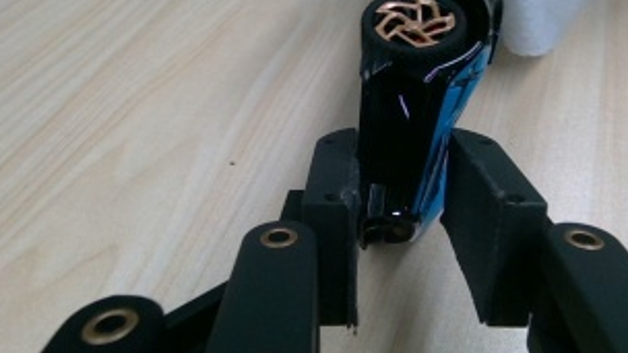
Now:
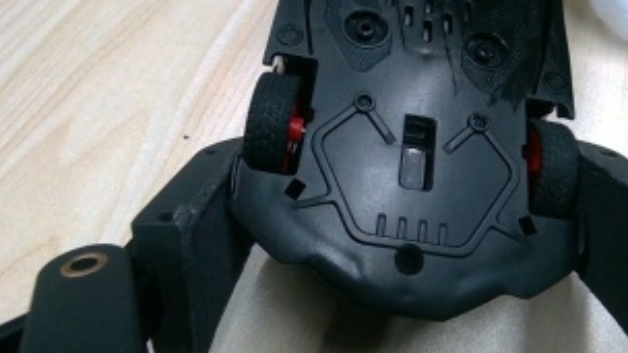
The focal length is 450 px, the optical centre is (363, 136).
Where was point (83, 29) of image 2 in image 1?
[134, 64]
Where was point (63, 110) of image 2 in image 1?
[117, 134]
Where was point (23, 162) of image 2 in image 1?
[81, 177]
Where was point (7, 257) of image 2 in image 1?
[69, 261]
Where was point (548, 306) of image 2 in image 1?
hidden
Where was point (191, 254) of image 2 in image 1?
on the gripper
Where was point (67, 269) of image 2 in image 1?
on the gripper
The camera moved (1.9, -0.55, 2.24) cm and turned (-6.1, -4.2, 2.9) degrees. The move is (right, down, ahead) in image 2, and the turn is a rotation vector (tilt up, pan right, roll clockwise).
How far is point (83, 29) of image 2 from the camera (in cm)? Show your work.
In image 1: (134, 64)
Lens distortion: small
Corrected for the turn = (134, 64) rotated by (6.1, 4.2, -2.9) degrees = (165, 28)
Parallax in x = 165 - 83 = 82 px
Pixels from centre = 165 - 363 = -198 px
Depth = (focal length · move right - pixels from centre · move ahead) / parallax = (450 · 1.9 - (-198) · 2.24) / 82 = (855 - (-443.52)) / 82 = 1298.52 / 82 = 15.8 cm
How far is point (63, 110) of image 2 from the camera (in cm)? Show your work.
In image 1: (117, 134)
Lens distortion: small
Corrected for the turn = (117, 134) rotated by (6.1, 4.2, -2.9) degrees = (156, 98)
Parallax in x = 156 - 63 = 93 px
Pixels from centre = 156 - 363 = -207 px
Depth = (focal length · move right - pixels from centre · move ahead) / parallax = (450 · 1.9 - (-207) · 2.24) / 93 = (855 - (-463.68)) / 93 = 1318.68 / 93 = 14.2 cm
